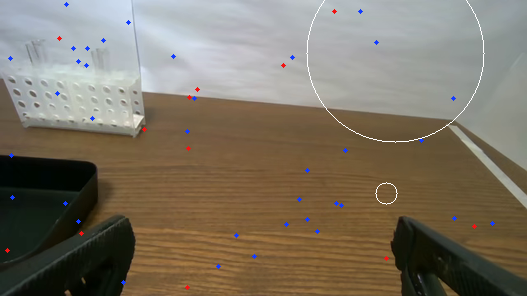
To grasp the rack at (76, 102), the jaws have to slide left.
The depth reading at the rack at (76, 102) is 41.6 centimeters.
